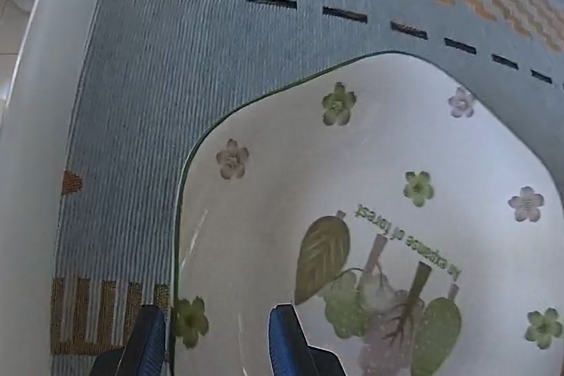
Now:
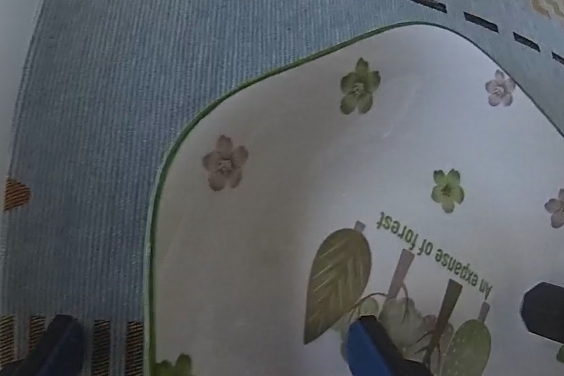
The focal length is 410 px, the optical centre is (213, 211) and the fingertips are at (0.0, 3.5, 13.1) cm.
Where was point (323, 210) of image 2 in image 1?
[310, 200]
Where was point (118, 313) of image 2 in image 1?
[148, 277]
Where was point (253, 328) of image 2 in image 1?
[254, 290]
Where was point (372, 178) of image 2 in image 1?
[351, 176]
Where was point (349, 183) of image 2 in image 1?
[332, 179]
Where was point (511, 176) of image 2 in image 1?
[476, 176]
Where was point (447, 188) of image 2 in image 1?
[417, 186]
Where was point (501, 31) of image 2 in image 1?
[479, 53]
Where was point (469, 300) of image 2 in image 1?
[438, 280]
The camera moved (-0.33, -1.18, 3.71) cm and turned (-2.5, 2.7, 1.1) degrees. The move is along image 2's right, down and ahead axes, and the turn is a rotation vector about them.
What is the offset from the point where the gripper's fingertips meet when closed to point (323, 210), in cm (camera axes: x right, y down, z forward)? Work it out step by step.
Match in image 1: (310, 200)
Lens distortion: small
With the camera's turn undone = (310, 200) rotated by (2.5, -2.7, -1.1) degrees = (290, 181)
Disparity in x = 290 - 323 = -33 px
Pixels from centre = 290 - 213 = 77 px
Depth = (focal length * move right - pixels from centre * move ahead) / disparity = (410 * (-0.33) - 77 * 3.71) / (-33) = (-135.3 - 285.67) / (-33) = -420.97 / (-33) = 12.8 cm
Right of the camera = (x - centre x) * depth / focal length = (323 - 213) * 12.8 / 410 = 3.4 cm
Down from the camera = (y - centre y) * depth / focal length = (210 - 211) * 12.8 / 410 = 0.0 cm
Offset = (right, down, depth) - fingertips = (3.4, 0.0, 12.8) - (0.0, 3.5, 13.1) = (3.4, -3.5, -0.3) cm
Between the fingers? no
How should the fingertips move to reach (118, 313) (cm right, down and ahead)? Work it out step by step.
Match in image 1: (148, 277)
Lens distortion: small
With the camera's turn undone = (148, 277) rotated by (2.5, -2.7, -1.1) degrees = (130, 261)
Disparity in y = 261 - 313 = -52 px
Pixels from centre = 261 - 211 = 50 px
Depth = (focal length * move down - pixels from centre * move ahead) / disparity = (410 * (-1.18) - 50 * 3.71) / (-52) = (-483.8 - 185.5) / (-52) = -669.3 / (-52) = 12.9 cm
Right of the camera = (x - centre x) * depth / focal length = (118 - 213) * 12.9 / 410 = -3.0 cm
Down from the camera = (y - centre y) * depth / focal length = (313 - 211) * 12.9 / 410 = 3.2 cm
Offset = (right, down, depth) - fingertips = (-3.0, 3.2, 12.9) - (0.0, 3.5, 13.1) = (-3.0, -0.3, -0.2) cm
Between the fingers? maybe
